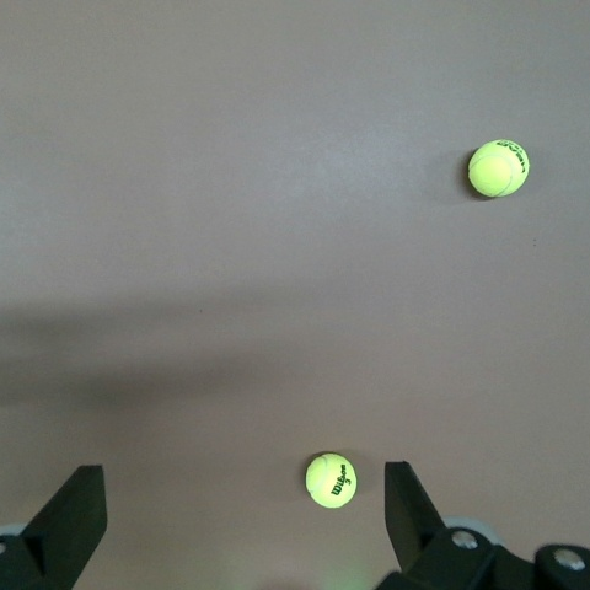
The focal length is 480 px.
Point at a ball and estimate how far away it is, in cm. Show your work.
Location: (499, 166)
Edge pixels: (479, 148), (518, 187)
Size in pixels = sqrt((518 - 479)^2 + (187 - 148)^2) = 55 px
Actual size: about 6.5 cm
Depth = focal length * actual size / size in pixels = 480 * 6.5 / 55 = 56.7 cm
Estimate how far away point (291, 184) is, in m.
0.610
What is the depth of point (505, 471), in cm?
67.0
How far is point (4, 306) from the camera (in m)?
0.644
